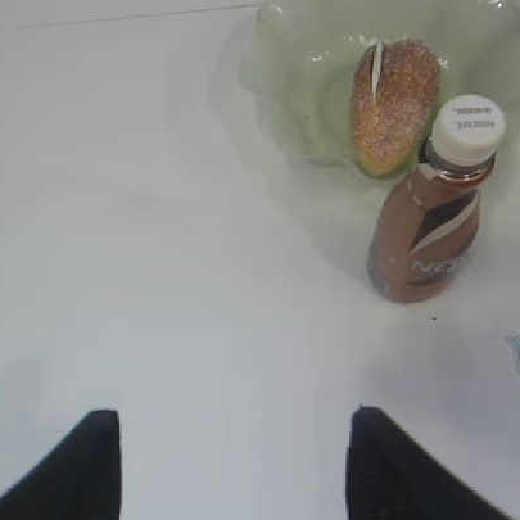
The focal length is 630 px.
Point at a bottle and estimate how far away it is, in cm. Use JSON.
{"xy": [430, 215], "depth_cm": 34.6}
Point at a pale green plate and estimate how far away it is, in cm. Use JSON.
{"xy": [311, 44], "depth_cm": 52.3}
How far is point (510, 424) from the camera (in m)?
0.40
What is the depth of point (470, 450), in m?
0.39
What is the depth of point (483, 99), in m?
0.31
